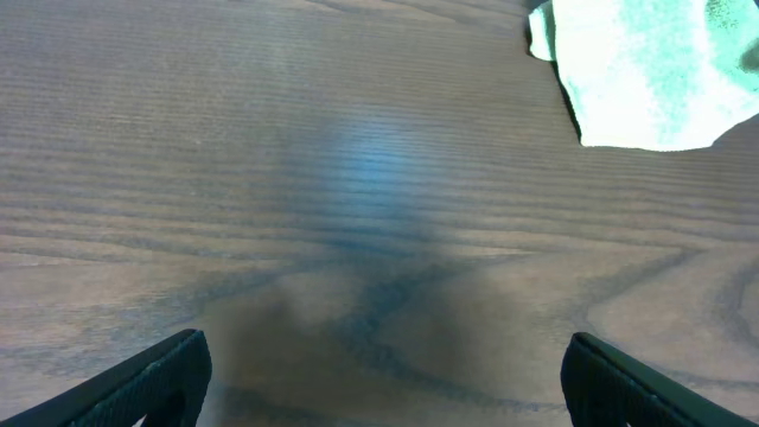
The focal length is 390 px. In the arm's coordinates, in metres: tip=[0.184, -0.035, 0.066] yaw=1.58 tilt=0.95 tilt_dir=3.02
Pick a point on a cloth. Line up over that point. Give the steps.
Cloth: pixel (657, 58)
Going straight down, the gripper lands at: (346, 376)
Gap right in the image ≈ 0.202 m
Gap up in the image ≈ 0.203 m
Image right, in the arm's axes = (cos(yaw), sin(yaw)) = (cos(1.58), sin(1.58)) = (-0.009, 1.000)
Image up, in the arm's axes = (-sin(yaw), cos(yaw)) = (-1.000, -0.009)
Move = gap right · image right + gap up · image up = 0.202 · (-0.009, 1.000) + 0.203 · (-1.000, -0.009) = (-0.205, 0.200) m
Target = tip + move = (0.184, -0.035) + (-0.205, 0.200) = (-0.021, 0.165) m
Distance to move = √((-0.205)² + 0.200²) = 0.286 m
Lined up before the move (within 0.02 m)? 0.286 ≥ 0.02, so no
